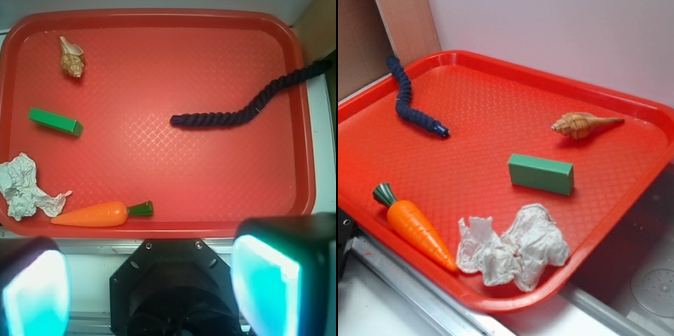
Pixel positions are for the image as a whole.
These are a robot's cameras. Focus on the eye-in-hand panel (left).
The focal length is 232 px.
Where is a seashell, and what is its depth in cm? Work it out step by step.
Position in the image: (70, 57)
Edge pixels: (62, 57), (83, 56)
Size in the image = sqrt((83 - 62)^2 + (57 - 56)^2) = 21 px
Physical size: about 2.6 cm
Depth = focal length * physical size / size in the image = 232 * 2.6 / 21 = 28.7 cm
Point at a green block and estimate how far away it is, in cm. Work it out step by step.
Position in the image: (55, 121)
Edge pixels: (29, 113), (82, 130)
Size in the image = sqrt((82 - 29)^2 + (130 - 113)^2) = 56 px
Physical size: about 6.6 cm
Depth = focal length * physical size / size in the image = 232 * 6.6 / 56 = 27.3 cm
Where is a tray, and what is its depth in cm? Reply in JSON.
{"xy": [148, 229], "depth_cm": 27.8}
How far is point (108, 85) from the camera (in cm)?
30.4
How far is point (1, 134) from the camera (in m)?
0.287
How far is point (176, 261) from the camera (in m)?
0.266
